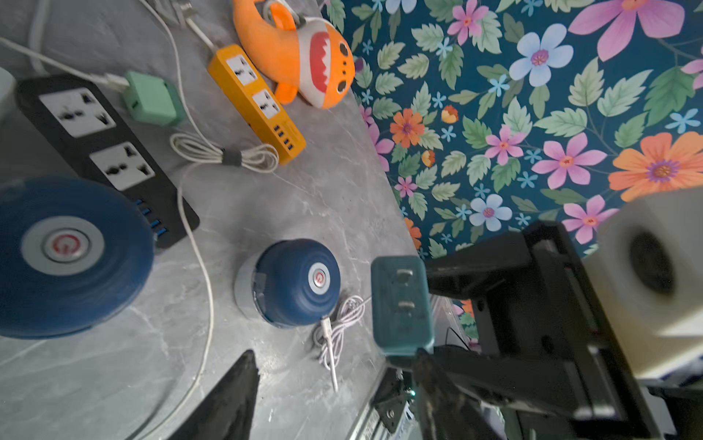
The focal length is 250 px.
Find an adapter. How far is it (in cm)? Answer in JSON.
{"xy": [235, 75], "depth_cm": 33.1}
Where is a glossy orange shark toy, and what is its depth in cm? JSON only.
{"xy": [304, 57], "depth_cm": 38.5}
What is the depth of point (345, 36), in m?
0.63
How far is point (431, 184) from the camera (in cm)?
65.5
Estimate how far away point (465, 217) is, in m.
0.64
